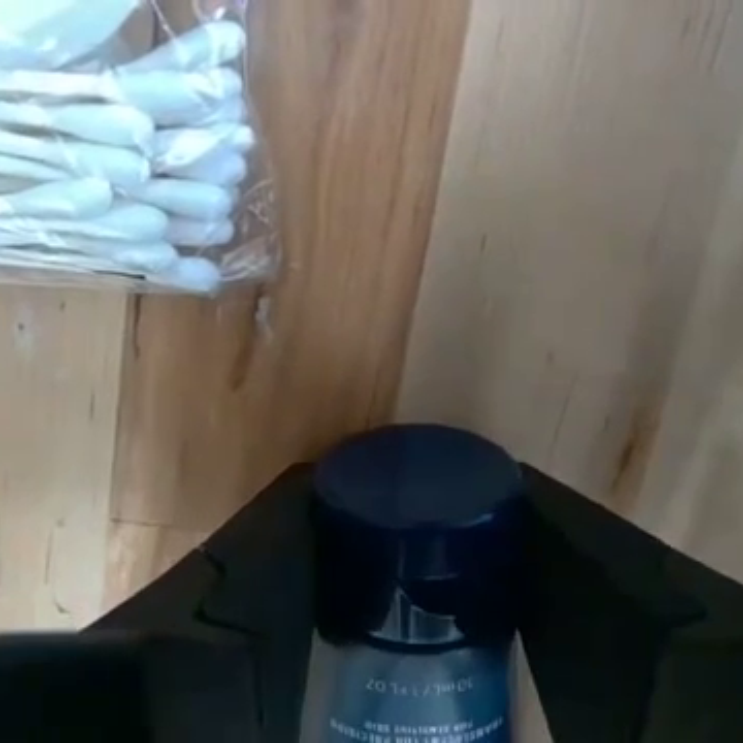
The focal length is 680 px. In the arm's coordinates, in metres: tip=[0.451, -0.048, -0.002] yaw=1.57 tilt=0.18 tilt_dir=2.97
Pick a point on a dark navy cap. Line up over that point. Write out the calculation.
Dark navy cap: at (415, 486)
Going straight down, the gripper lands at: (420, 487)
Offset right in the picture: about -0.003 m
Offset up in the picture: about 0.008 m
Picture right, in the arm's axes = (cos(yaw), sin(yaw)) = (cos(1.57), sin(1.57)) = (0.001, 1.000)
Picture up, in the arm's axes = (-sin(yaw), cos(yaw)) = (-1.000, 0.001)
Move = offset right * picture right + offset up * picture up = -0.003 * (0.001, 1.000) + 0.008 * (-1.000, 0.001) = (-0.008, -0.003) m
Goal = tip + move = (0.451, -0.048) + (-0.008, -0.003) = (0.443, -0.051) m
Distance to move = sqrt((-0.008)^2 + (-0.003)^2) = 0.009 m
Lined up already (within 0.02 m)? 0.009 < 0.02, so yes
